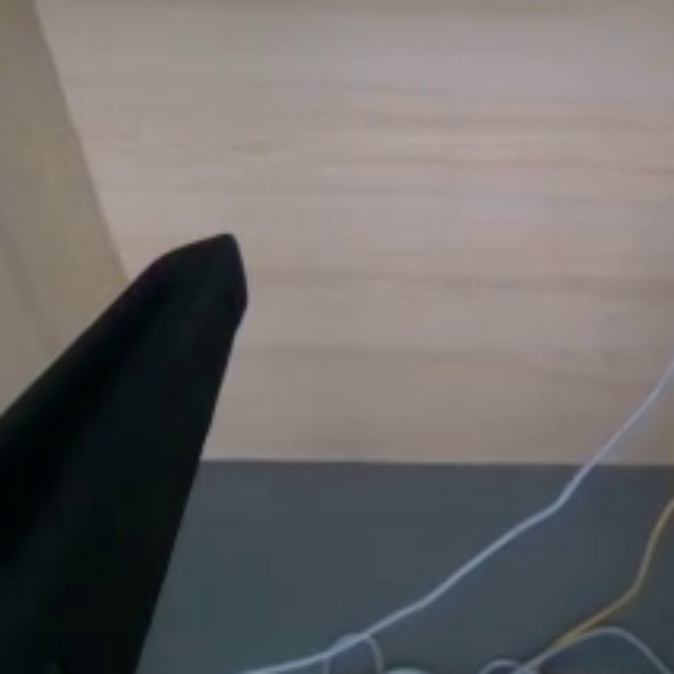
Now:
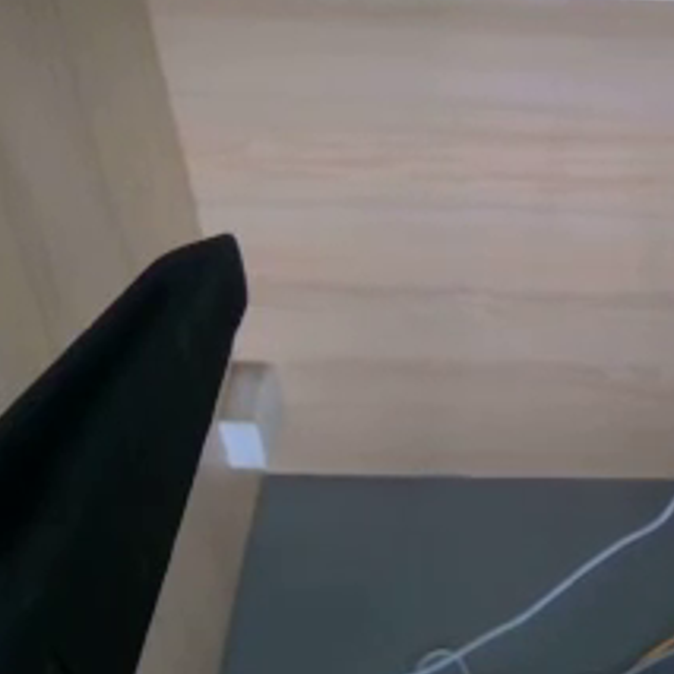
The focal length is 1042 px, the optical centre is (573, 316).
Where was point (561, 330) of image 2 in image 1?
[469, 314]
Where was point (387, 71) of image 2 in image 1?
[268, 52]
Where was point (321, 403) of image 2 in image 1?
[237, 386]
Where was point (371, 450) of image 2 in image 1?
[292, 434]
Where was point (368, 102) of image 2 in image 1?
[252, 84]
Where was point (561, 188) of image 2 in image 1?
[454, 170]
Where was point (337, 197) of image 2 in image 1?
[231, 180]
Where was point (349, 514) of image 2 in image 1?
[270, 497]
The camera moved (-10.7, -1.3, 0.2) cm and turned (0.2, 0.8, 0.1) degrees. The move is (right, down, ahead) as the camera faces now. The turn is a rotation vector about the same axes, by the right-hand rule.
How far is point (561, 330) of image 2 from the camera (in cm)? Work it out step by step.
In image 1: (469, 314)
Lens distortion: small
With the camera's turn undone = (469, 314) rotated by (-0.2, -0.8, -0.1) degrees = (454, 318)
Shift in x = 454 - 561 = -107 px
Pixels from centre = 454 - 573 = -119 px
Depth = (focal length · move right - pixels from centre · move ahead) / shift = (1042 · (-10.7) - (-119) · 0.2) / (-107) = (-11149.4 - (-23.8)) / (-107) = -11125.6 / (-107) = 104.0 cm
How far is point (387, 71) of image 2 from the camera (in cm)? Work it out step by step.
In image 1: (268, 52)
Lens distortion: small
With the camera's turn undone = (268, 52) rotated by (-0.2, -0.8, -0.1) degrees = (252, 55)
Shift in x = 252 - 387 = -135 px
Pixels from centre = 252 - 573 = -321 px
Depth = (focal length · move right - pixels from centre · move ahead) / shift = (1042 · (-10.7) - (-321) · 0.2) / (-135) = (-11149.4 - (-64.2)) / (-135) = -11085.2 / (-135) = 82.1 cm
